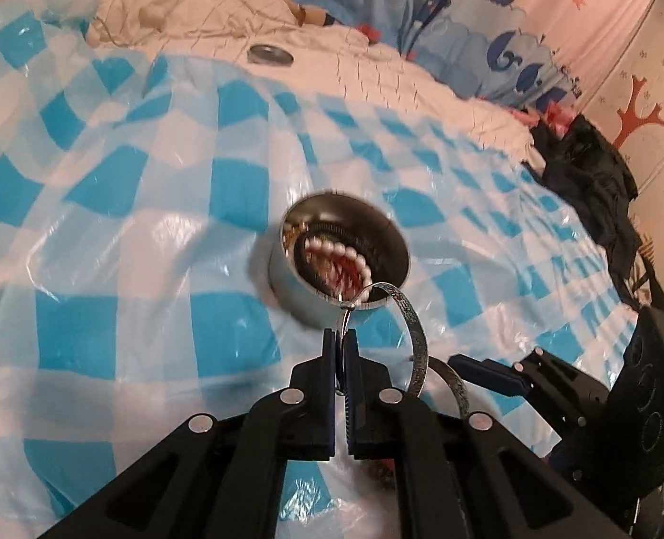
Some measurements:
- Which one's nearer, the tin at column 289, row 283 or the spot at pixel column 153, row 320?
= spot at pixel column 153, row 320
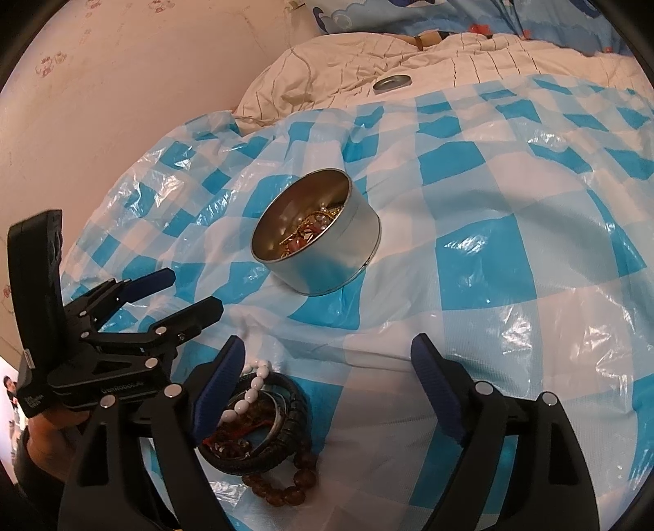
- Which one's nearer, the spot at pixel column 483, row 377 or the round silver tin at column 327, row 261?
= spot at pixel column 483, row 377
